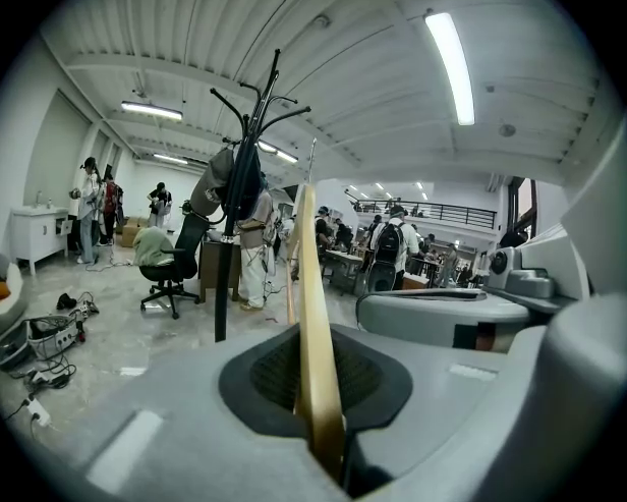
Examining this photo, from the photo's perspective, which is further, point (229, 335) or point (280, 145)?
point (280, 145)

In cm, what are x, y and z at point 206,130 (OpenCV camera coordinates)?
(-249.2, -282.0, 257.9)

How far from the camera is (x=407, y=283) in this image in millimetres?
2061

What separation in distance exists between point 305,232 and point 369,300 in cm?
7.8

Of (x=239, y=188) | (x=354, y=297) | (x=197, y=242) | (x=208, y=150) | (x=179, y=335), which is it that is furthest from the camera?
(x=208, y=150)

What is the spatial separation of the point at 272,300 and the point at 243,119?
7.225ft

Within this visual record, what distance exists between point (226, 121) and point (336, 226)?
3.986 metres

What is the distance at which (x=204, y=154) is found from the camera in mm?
3786

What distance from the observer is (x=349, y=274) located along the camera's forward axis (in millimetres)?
3334

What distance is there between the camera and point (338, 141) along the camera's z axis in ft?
8.693

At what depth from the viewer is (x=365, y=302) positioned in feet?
0.326

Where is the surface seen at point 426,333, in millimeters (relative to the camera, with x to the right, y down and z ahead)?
(60, 44, 65)

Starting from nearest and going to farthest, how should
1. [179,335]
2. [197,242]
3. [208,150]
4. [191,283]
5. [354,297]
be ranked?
[179,335], [197,242], [191,283], [354,297], [208,150]

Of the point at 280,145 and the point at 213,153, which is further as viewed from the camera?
the point at 213,153

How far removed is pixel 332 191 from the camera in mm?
4568

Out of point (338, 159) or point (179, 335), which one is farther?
point (338, 159)

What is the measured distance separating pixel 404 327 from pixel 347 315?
245.1 centimetres

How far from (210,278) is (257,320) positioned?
0.743m

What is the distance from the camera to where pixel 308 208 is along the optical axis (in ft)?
0.505

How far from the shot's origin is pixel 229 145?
0.499 meters

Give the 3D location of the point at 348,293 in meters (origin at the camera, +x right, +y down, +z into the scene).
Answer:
(0.768, 0.935, 3.256)

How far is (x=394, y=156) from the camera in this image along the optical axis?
8.661ft

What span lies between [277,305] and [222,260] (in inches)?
68.54
